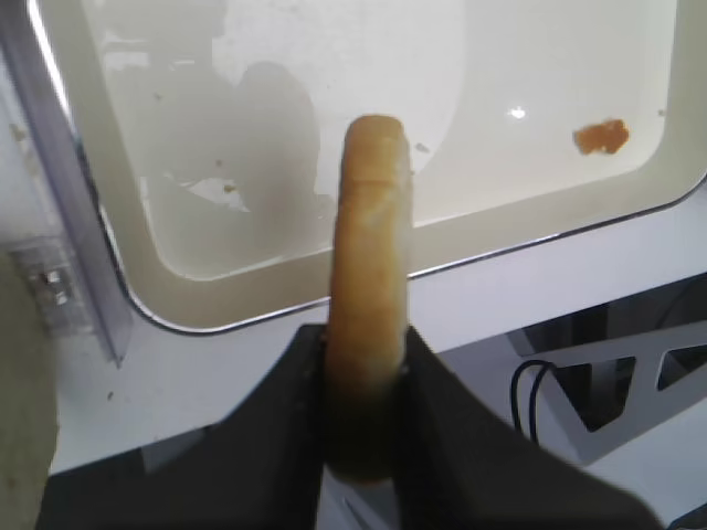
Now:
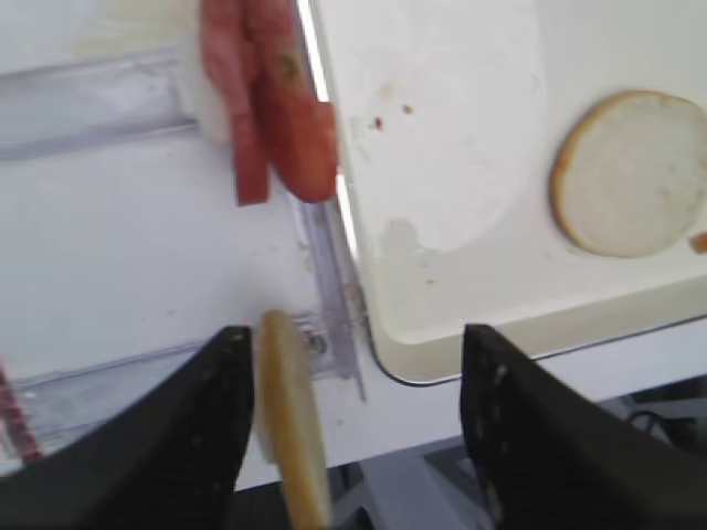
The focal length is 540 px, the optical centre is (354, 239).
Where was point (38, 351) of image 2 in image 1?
out of view
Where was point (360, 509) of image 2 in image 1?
hidden
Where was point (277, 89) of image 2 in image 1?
out of view
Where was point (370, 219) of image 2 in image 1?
[119, 92]
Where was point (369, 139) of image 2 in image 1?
out of view
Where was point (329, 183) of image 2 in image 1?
out of view
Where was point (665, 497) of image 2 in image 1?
on the gripper
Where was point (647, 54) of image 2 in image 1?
out of view
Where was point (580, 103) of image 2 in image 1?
out of view
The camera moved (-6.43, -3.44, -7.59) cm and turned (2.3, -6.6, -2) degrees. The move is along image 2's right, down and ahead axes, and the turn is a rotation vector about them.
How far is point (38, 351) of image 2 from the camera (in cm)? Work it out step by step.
Match in image 1: out of view, so can't triangulate
Estimated depth ≈ 26.6 cm
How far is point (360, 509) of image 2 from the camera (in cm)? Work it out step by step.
Match in image 1: hidden, so can't triangulate
Estimated depth ≈ 50.8 cm
